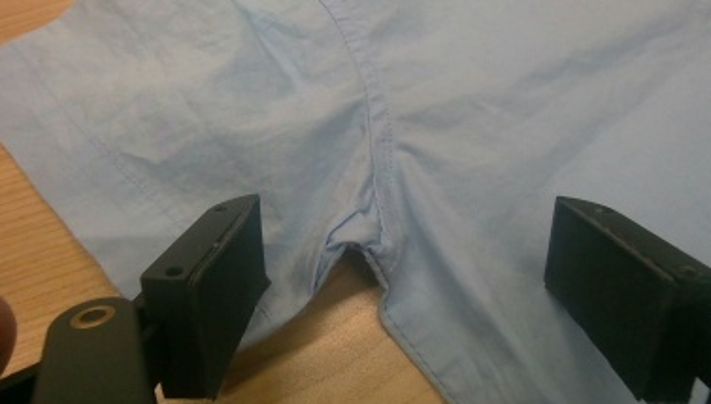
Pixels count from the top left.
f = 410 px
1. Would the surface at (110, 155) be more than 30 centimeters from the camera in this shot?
No.
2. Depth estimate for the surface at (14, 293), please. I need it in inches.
4.1
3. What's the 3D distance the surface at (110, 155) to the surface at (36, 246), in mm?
30
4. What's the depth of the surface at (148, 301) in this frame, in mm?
62
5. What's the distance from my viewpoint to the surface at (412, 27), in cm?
14.2
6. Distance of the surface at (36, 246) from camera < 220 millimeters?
Yes.
